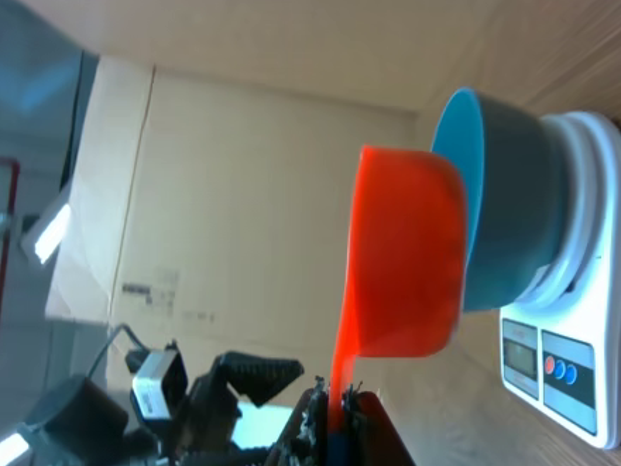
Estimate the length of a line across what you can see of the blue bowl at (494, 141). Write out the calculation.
Real span ≈ 12.4 cm
Opposite edges: (487, 97), (524, 289)
Span in pixels = √((524 − 487)² + (289 − 97)²) = 196 px
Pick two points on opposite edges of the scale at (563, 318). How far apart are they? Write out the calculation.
Real span ≈ 21.4 cm
Opposite edges: (558, 421), (577, 111)
Span in pixels = √((577 − 558)² + (421 − 111)²) = 311 px
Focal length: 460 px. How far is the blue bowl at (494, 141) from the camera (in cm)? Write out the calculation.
Distance = focal length × real span ÷ span in pixels = 460 × 12.4 ÷ 196 = 29.1 cm
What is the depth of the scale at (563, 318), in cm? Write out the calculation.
Distance = focal length × real span ÷ span in pixels = 460 × 21.4 ÷ 311 = 31.7 cm
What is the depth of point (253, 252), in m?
1.160
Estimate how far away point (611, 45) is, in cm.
33.0
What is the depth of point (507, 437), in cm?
42.2
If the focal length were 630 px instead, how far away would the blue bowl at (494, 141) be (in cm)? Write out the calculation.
Distance = focal length × real span ÷ span in pixels = 630 × 12.4 ÷ 196 = 39.9 cm
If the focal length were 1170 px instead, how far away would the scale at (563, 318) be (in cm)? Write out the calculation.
Distance = focal length × real span ÷ span in pixels = 1170 × 21.4 ÷ 311 = 80.5 cm
